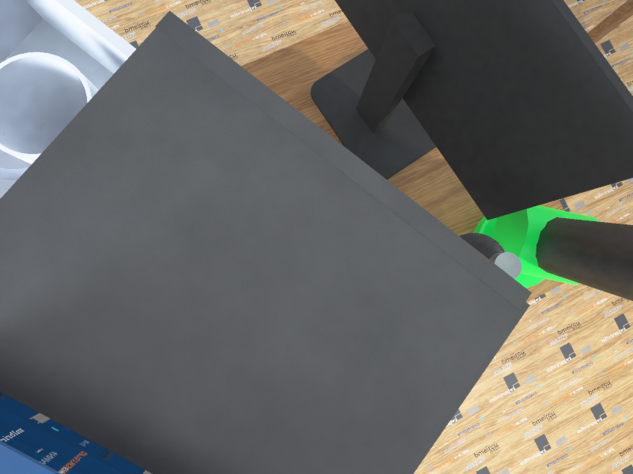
> what is distance of the spot at pixel 175,272 to the camera
In inches, please. Round it. Say it as you would aloud.
Nine inches.
> Check the photo: how much farther is the monitor @ 483,98 than the spot at pixel 354,466 (inches)? Round it. Say it as you would aloud.
Ten inches.
> Need to know if the spot at pixel 77,304 is further from the camera than the spot at pixel 612,339.
No.
> What depth would a depth sensor at the camera report for the spot at pixel 433,377 (inches)? Round it. Say it as you would aloud.
Ten inches.
> Give the depth of the spot at pixel 543,457 relative to the camera. In inches, please. Round it. Say it as you would aloud.
Fifty-five inches.
> the depth at the spot at pixel 278,134 (inches)? Round it. Say it as you would aloud.
Ten inches.
